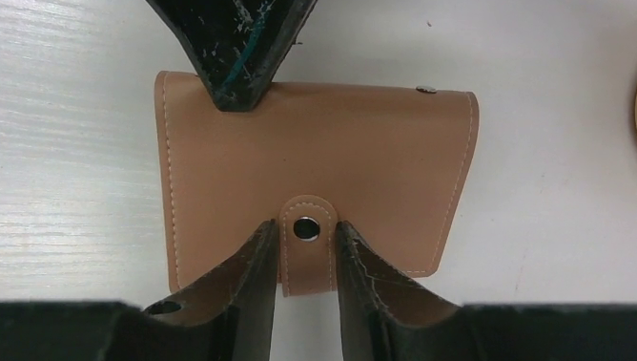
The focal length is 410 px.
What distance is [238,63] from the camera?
113mm

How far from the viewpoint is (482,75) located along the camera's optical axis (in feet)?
0.660

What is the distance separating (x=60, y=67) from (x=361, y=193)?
0.365ft

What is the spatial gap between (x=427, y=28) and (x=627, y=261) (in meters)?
0.184

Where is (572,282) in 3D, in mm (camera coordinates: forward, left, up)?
(227, -139, -56)

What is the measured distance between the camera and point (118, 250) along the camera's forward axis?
0.145 metres

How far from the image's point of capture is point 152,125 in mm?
148

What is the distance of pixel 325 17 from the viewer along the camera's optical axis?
17.1cm

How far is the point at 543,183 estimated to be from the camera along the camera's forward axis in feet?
0.712

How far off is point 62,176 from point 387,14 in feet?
0.473

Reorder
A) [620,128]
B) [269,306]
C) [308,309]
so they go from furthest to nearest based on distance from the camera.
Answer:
1. [620,128]
2. [308,309]
3. [269,306]

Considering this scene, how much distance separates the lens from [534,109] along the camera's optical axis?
21.3cm

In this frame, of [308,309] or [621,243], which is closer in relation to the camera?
[308,309]

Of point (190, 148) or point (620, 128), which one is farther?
point (620, 128)

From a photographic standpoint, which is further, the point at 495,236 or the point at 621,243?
the point at 621,243

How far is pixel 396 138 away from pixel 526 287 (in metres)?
0.133

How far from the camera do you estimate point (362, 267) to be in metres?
0.098

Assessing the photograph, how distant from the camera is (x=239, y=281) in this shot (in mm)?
89

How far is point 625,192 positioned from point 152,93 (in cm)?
25.8

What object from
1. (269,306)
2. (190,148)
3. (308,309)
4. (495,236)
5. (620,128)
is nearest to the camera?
(269,306)

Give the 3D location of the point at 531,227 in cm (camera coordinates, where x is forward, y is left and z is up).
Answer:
(21.5, -11.0, -2.4)

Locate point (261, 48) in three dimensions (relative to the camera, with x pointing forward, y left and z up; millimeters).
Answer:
(107, 15, 34)

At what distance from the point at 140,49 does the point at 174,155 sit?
0.044 meters
